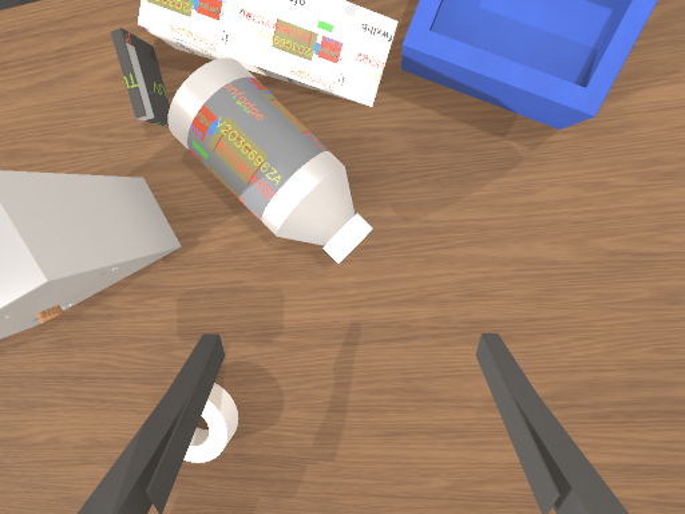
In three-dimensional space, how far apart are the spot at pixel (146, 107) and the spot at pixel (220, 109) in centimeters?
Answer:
7.3
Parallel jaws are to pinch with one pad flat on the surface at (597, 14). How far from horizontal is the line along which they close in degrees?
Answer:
90
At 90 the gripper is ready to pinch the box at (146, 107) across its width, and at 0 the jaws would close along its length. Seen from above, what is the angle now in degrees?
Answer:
78
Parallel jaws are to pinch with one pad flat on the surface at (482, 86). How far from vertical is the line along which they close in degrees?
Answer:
90
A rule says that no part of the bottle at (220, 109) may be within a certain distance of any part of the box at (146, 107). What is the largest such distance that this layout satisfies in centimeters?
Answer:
2.7
